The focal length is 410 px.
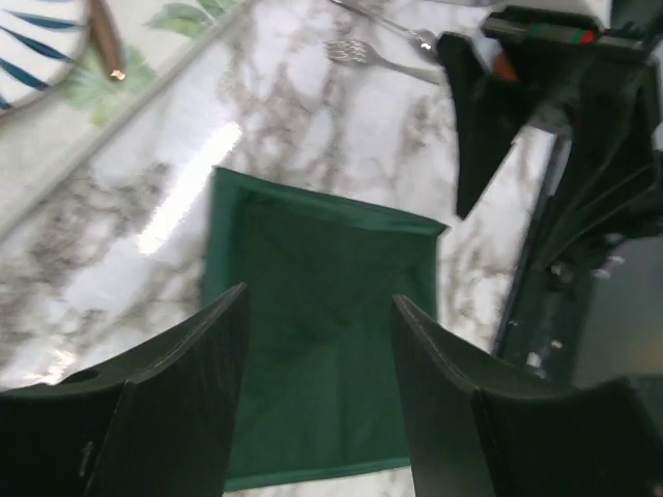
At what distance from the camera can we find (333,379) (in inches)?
13.88

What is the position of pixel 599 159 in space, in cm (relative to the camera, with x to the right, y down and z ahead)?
(12.7, -4.5, 19.2)

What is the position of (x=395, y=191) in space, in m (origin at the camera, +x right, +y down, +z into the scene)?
(0.064, -0.065, 0.426)

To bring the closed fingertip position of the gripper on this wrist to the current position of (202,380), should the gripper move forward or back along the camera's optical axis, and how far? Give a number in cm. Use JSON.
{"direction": "back", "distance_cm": 5.5}

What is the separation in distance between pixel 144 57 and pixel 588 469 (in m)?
0.373

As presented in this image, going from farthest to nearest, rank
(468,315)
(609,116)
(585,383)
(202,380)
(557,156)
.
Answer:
(557,156), (585,383), (468,315), (609,116), (202,380)

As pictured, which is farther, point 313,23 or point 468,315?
point 468,315

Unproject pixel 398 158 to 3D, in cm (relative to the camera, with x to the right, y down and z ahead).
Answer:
(6.9, -10.2, 43.6)

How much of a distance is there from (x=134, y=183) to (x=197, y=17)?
16.0cm

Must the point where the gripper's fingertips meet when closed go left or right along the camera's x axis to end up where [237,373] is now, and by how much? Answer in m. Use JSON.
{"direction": "left", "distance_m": 0.024}

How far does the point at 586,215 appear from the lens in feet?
0.772

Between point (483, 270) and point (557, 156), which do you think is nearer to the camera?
point (483, 270)

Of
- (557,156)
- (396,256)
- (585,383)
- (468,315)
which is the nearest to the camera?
(396,256)

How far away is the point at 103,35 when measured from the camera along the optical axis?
29.9 cm

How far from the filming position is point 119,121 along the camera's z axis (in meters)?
0.304

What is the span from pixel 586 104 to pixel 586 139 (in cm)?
2.0

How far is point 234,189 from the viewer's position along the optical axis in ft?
1.110

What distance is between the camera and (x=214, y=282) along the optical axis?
31.9cm

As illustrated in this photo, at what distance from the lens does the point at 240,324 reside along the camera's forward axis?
0.430 ft

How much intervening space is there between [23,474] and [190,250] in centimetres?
28.0

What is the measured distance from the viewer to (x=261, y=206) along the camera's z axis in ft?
1.139

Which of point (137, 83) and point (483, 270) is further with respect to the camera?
point (483, 270)

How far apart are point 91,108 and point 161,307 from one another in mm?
153

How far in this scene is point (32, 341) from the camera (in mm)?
257

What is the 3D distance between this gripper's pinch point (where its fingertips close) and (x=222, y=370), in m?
0.048

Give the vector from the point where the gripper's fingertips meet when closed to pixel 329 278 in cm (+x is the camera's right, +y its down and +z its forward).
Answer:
(0.3, 0.4, 22.0)

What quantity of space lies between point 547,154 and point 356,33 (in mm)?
328
